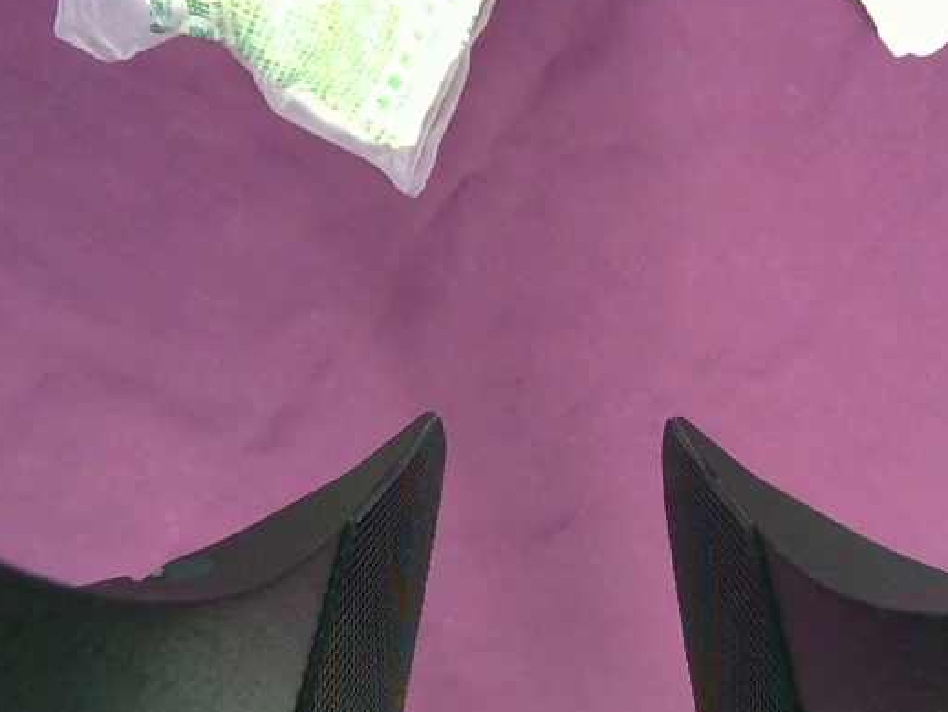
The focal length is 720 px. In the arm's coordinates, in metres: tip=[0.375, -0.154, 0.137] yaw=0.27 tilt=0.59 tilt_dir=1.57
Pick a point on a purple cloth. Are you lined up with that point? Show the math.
Purple cloth: at (787, 237)
Going straight down, the gripper lands at: (498, 294)
Error right in the picture ≈ 0.114 m
Error up in the picture ≈ 0.018 m
Picture right, in the arm's axes = (cos(yaw), sin(yaw)) = (cos(0.27), sin(0.27)) = (0.964, 0.267)
Picture up, in the arm's axes = (-sin(yaw), cos(yaw)) = (-0.267, 0.964)
Move = error right * picture right + error up * picture up = 0.114 * (0.964, 0.267) + 0.018 * (-0.267, 0.964) = (0.105, 0.048) m
Goal = tip + move = (0.375, -0.154) + (0.105, 0.048) = (0.480, -0.106) m
Distance to move = sqrt(0.105^2 + 0.048^2) = 0.115 m
Lined up (within 0.02 m)? 0.115 >= 0.02, so no
